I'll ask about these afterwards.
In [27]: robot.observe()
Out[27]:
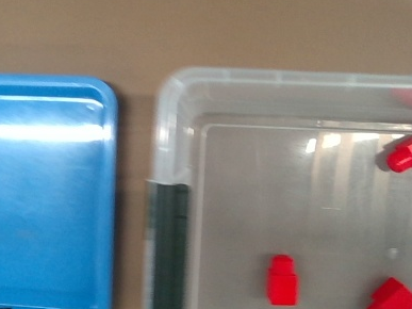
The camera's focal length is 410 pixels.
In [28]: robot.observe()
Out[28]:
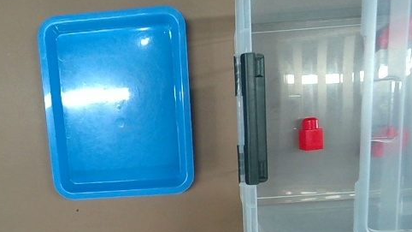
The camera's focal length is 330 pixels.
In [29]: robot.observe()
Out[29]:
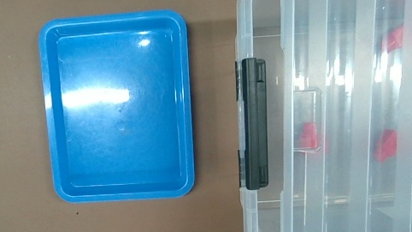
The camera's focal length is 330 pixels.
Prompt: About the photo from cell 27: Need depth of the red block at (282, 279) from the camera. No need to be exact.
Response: Estimated at 20 inches.

